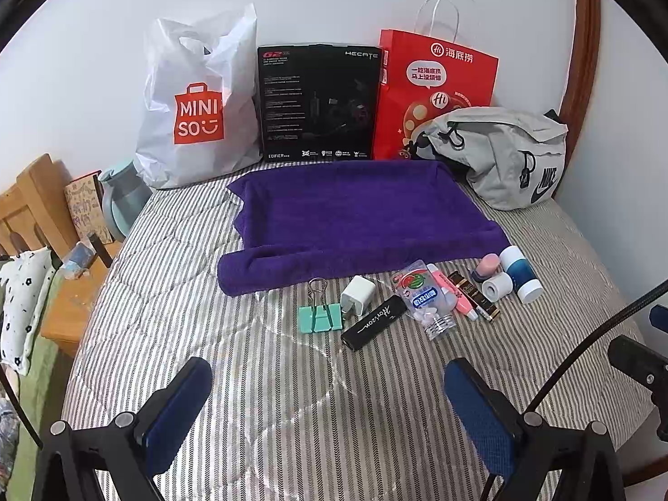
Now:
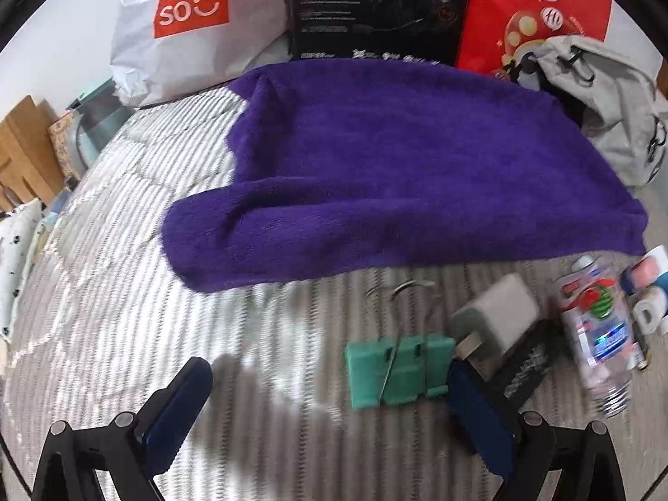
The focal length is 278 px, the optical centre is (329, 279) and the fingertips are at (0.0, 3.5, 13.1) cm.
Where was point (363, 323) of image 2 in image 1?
[302, 302]
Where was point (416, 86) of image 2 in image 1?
[341, 178]
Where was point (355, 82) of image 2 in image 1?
[303, 181]
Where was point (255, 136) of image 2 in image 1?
[250, 225]
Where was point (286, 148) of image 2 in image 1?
[266, 228]
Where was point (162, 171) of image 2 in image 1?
[193, 238]
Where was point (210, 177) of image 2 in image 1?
[225, 243]
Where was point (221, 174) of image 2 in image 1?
[231, 242]
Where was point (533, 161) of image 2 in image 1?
[419, 211]
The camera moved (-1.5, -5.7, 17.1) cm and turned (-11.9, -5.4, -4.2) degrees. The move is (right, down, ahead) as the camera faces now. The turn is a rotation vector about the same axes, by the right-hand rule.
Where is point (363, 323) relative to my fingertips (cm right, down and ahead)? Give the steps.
Same point in image 1: (302, 302)
Lens distortion: small
With the camera's turn undone = (302, 302) rotated by (11.9, 5.4, 4.2) degrees = (329, 243)
Parallax in y = 243 − 323 = -80 px
Pixels from centre = 243 − 279 = -36 px
Depth = (focal length × move down − pixels from centre × move ahead) / parallax = (278 × (-5.7) − (-36) × 17.1) / (-80) = (-1584.6 − (-615.6)) / (-80) = -969 / (-80) = 12.1 cm
Right of the camera = (x − centre x) × depth / focal length = (363 − 329) × 12.1 / 278 = 1.5 cm
Down from the camera = (y − centre y) × depth / focal length = (323 − 279) × 12.1 / 278 = 1.9 cm
Offset = (right, down, depth) − fingertips = (1.5, 1.9, 12.1) − (0.0, 3.5, 13.1) = (1.5, -1.6, -1.0) cm
If I closed now, would that point be between the fingertips? maybe
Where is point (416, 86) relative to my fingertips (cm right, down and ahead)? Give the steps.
Same point in image 1: (341, 178)
Lens distortion: too large to triangulate
Depth ≈ 21.8 cm
Right of the camera ≈ 8.7 cm
Down from the camera ≈ -19.3 cm
Offset = (right, down, depth) − fingertips = (8.7, -19.3, 21.8) − (0.0, 3.5, 13.1) = (8.7, -22.8, 8.7) cm
If I closed now, would that point be between the fingertips? no
